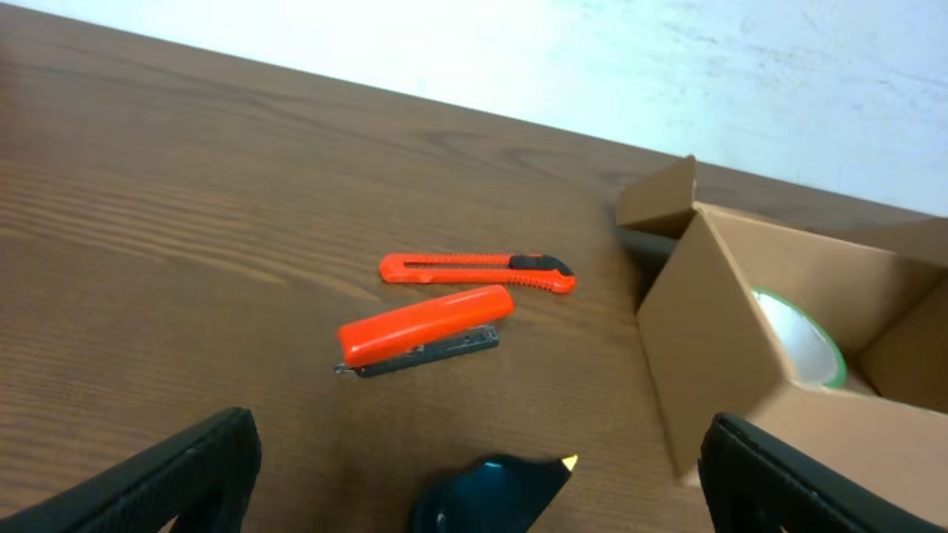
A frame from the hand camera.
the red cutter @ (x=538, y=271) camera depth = 0.362 m
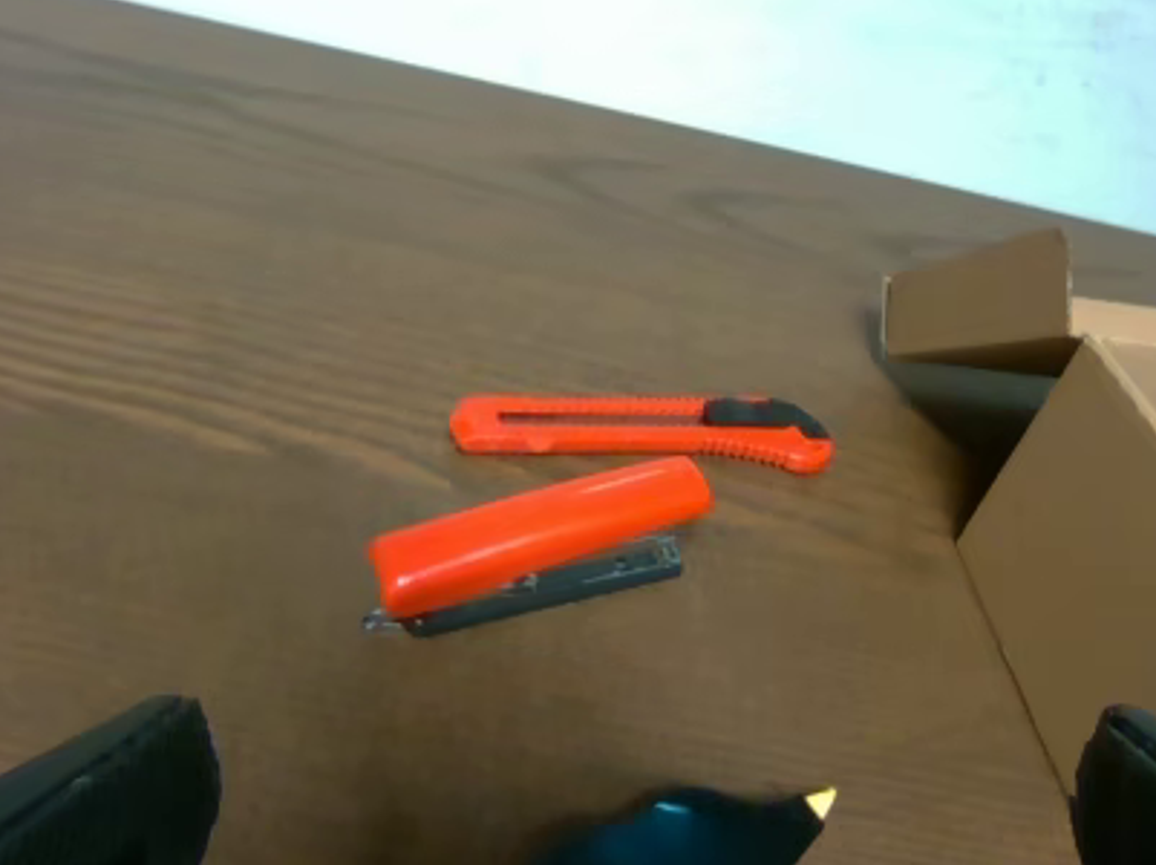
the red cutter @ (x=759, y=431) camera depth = 0.362 m
